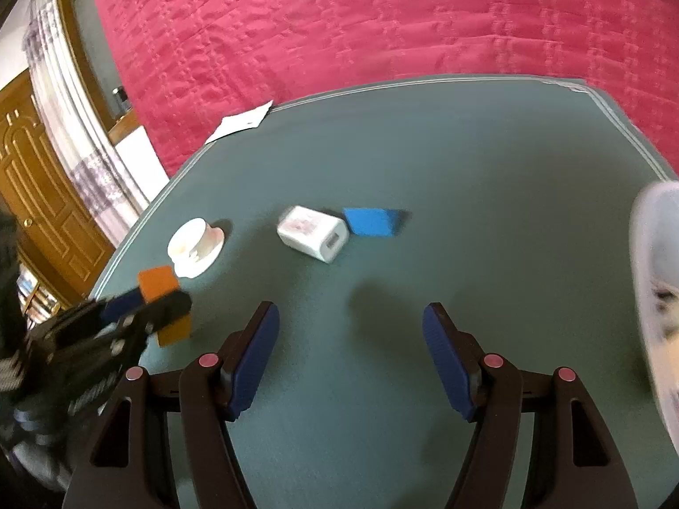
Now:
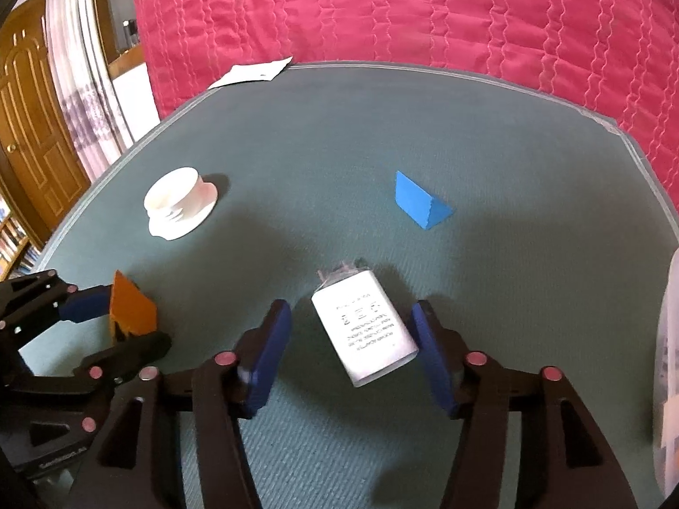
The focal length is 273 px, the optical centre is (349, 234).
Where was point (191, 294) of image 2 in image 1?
[212, 314]
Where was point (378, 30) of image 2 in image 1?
[340, 58]
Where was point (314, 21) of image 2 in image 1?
[282, 63]
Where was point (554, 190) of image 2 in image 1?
[509, 167]
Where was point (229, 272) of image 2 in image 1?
[239, 292]
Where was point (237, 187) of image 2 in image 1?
[239, 228]
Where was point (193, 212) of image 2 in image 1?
[207, 252]
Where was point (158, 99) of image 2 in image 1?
[162, 159]
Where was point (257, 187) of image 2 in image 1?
[253, 225]
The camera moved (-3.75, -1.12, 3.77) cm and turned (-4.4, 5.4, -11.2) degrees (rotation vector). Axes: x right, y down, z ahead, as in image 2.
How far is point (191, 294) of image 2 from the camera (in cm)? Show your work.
Match in image 1: (212, 314)
Lens distortion: too large to triangulate
Depth: about 14.0 cm
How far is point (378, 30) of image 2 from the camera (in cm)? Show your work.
Match in image 1: (340, 58)
Lens distortion: too large to triangulate
Depth: about 37.1 cm
